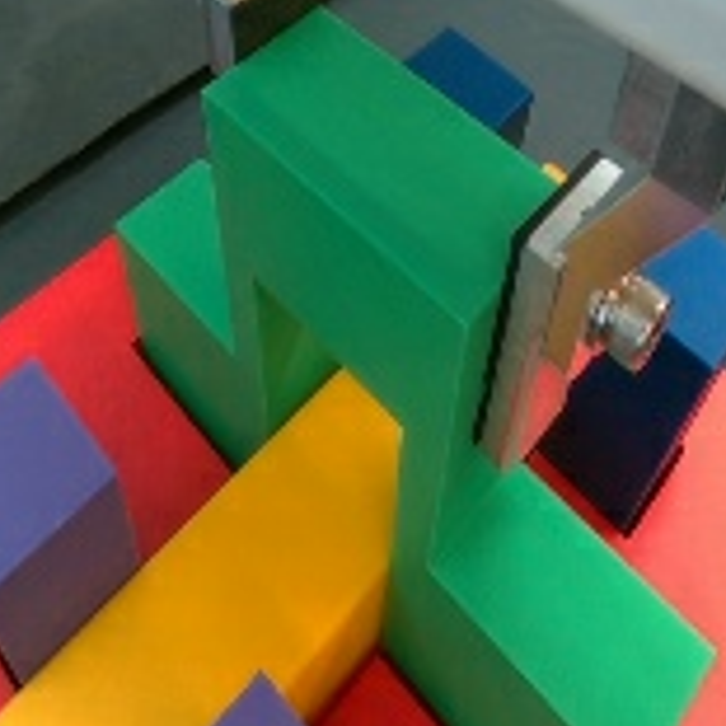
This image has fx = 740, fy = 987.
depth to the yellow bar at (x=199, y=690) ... 14.2 centimetres
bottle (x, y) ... not in frame
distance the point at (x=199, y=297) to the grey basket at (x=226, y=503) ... not visible
